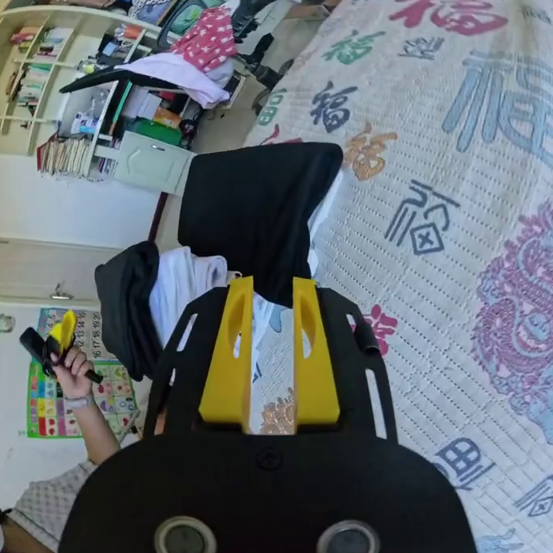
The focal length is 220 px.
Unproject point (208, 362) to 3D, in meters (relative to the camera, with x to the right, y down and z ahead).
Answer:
(-0.024, 0.030, 0.072)

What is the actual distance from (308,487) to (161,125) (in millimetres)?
2292

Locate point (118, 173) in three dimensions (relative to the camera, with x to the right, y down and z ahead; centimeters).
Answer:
(-134.6, -89.5, 153.8)

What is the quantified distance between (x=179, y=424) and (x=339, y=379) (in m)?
0.052

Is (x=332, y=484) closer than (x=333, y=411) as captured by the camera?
Yes

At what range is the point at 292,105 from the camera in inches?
11.49

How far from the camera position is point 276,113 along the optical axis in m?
0.317

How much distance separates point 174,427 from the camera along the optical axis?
5.2 centimetres

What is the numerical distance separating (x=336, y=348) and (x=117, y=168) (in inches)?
85.79

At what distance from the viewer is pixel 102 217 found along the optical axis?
1.952 metres

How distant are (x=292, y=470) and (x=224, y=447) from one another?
0.017 m

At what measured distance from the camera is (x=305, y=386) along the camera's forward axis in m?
0.065

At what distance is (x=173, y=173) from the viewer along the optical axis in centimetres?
183.4

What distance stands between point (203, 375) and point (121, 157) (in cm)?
213.5

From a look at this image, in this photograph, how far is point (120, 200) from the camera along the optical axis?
1973mm

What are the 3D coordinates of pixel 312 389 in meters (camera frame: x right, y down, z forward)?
(0.011, 0.035, 0.064)

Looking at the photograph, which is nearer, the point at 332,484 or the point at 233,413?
the point at 332,484

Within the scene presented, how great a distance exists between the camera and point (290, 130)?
0.290 m

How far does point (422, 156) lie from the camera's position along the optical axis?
159 millimetres

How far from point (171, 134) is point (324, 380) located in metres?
2.264
